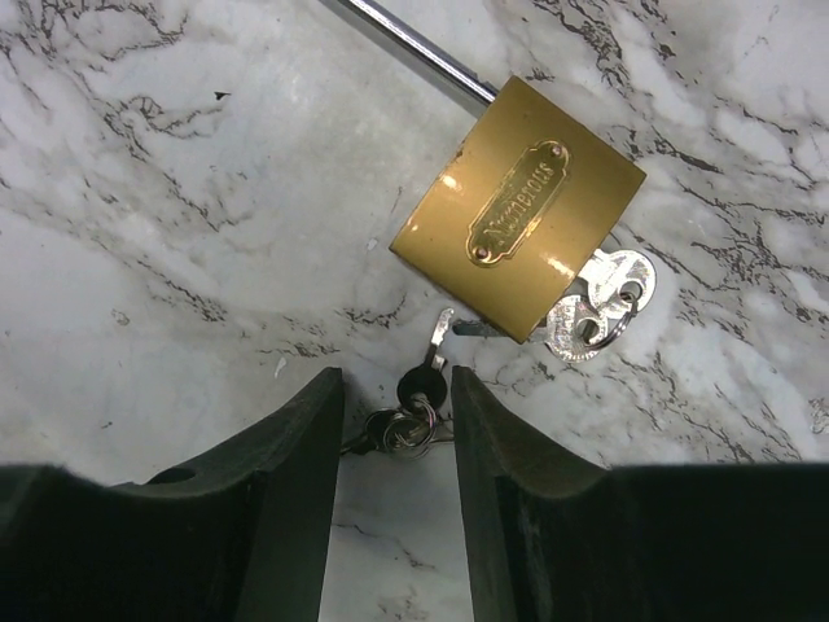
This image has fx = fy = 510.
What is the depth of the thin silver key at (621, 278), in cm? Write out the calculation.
Physical span ≈ 1.9 cm
Endpoints: (589, 292), (653, 265)
Span in the image = √((653 - 589)² + (292 - 265)²) = 69 px
Depth = focal length · physical span / span in the image = 510 · 1.9 / 69 = 14.0 cm
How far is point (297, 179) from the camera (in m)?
0.149
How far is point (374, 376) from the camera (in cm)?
15.3
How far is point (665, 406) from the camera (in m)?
0.152
